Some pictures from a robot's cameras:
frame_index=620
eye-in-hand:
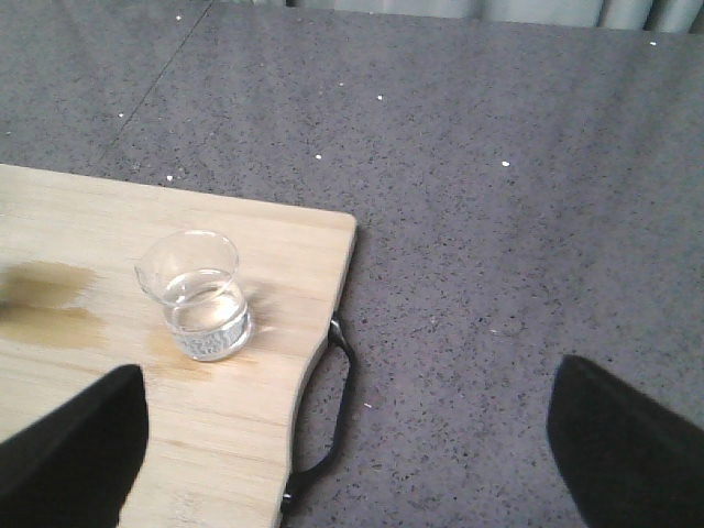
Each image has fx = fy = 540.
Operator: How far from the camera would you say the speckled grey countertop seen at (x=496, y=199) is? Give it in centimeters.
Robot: 41.6 cm.
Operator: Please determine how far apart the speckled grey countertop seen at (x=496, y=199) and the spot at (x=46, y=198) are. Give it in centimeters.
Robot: 33.2 cm.
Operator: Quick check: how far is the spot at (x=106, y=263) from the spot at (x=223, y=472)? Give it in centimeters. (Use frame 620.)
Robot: 16.5 cm.
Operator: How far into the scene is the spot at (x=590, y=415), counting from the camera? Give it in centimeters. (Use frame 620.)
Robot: 10.2 cm.
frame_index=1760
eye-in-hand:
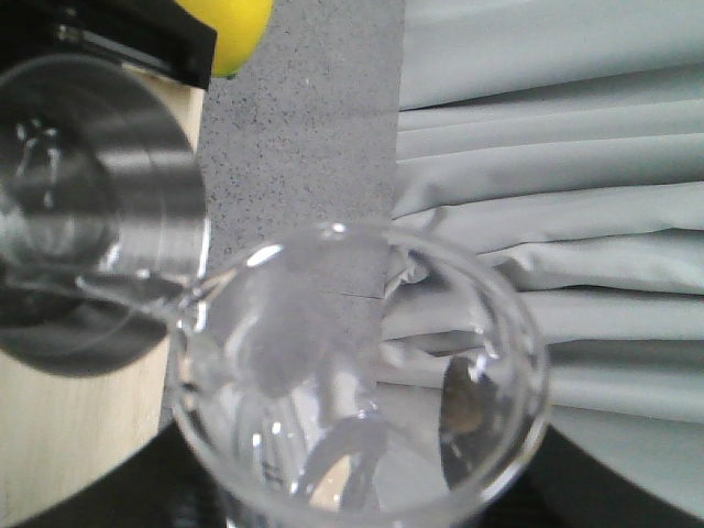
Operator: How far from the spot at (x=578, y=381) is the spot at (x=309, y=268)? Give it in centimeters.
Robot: 43.7 cm.
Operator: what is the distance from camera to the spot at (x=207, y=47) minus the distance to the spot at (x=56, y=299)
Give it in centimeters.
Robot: 7.2 cm.
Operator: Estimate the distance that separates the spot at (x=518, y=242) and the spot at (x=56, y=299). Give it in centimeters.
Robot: 45.0 cm.
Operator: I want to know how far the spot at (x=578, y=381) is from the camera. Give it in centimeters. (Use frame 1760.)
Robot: 47.8 cm.
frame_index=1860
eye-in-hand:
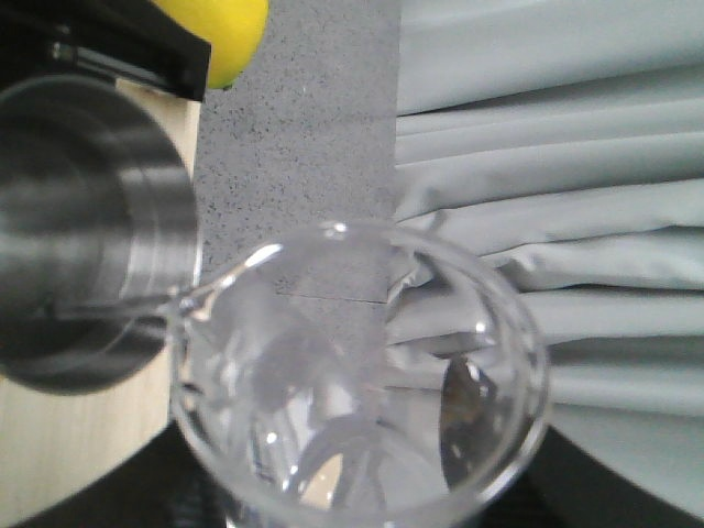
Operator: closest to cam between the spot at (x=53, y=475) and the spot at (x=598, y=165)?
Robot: The spot at (x=53, y=475).
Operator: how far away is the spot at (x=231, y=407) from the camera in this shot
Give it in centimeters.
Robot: 9.1 cm.
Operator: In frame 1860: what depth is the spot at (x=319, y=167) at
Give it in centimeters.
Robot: 42.4 cm.
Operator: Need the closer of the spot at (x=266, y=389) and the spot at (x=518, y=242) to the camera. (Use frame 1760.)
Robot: The spot at (x=266, y=389).
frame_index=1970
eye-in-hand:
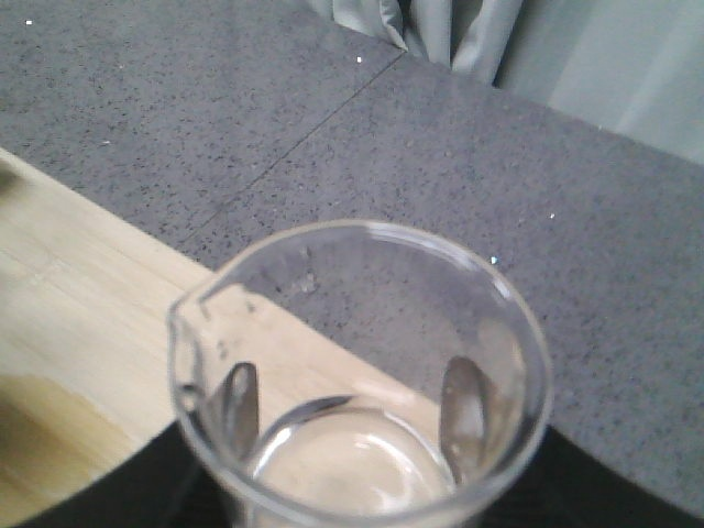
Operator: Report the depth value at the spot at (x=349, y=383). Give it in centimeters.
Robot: 16.4 cm.
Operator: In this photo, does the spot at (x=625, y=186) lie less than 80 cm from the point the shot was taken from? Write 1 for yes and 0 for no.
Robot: 1
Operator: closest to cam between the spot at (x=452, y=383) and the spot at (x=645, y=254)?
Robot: The spot at (x=452, y=383).
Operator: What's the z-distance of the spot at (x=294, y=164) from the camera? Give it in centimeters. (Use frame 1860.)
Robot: 38.9 cm.
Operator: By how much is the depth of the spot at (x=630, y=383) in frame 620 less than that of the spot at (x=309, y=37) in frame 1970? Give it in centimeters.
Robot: 17.4 cm.
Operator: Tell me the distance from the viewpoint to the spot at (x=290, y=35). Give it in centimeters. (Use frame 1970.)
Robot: 48.8 cm.
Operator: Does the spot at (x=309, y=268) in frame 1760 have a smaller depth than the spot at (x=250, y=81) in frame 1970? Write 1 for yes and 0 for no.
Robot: 1
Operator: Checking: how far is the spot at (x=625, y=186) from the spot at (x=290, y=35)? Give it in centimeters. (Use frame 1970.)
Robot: 30.9 cm.
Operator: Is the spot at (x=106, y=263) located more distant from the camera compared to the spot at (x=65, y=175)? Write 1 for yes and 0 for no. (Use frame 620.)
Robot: 0
